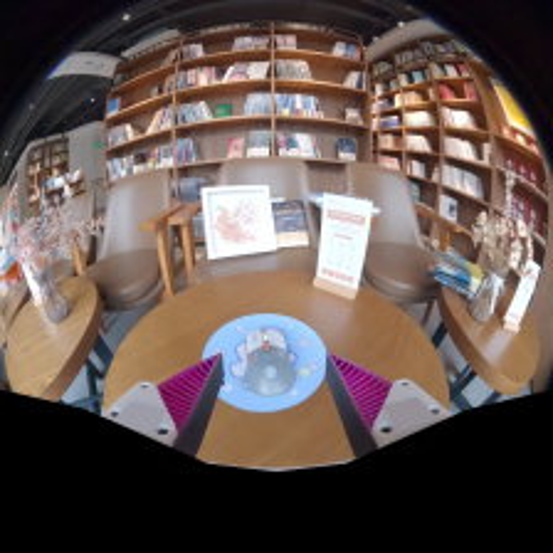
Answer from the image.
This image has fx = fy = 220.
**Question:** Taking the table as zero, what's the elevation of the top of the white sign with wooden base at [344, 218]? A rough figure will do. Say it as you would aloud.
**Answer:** twenty-one centimetres

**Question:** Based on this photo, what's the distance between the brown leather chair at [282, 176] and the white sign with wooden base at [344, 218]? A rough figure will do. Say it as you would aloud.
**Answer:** sixty-eight centimetres

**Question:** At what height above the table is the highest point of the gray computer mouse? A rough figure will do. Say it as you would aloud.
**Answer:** five centimetres

